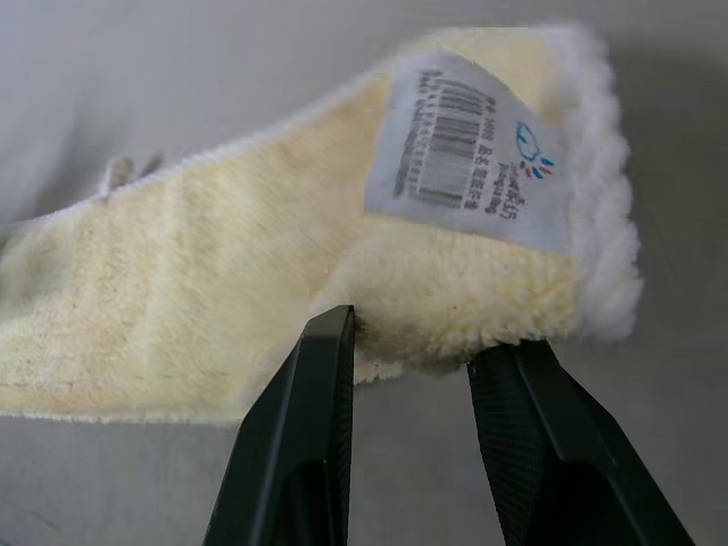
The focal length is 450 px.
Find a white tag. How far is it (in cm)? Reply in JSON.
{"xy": [471, 155], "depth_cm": 8.3}
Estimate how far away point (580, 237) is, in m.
0.076
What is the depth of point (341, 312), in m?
0.084
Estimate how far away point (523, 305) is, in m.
0.071
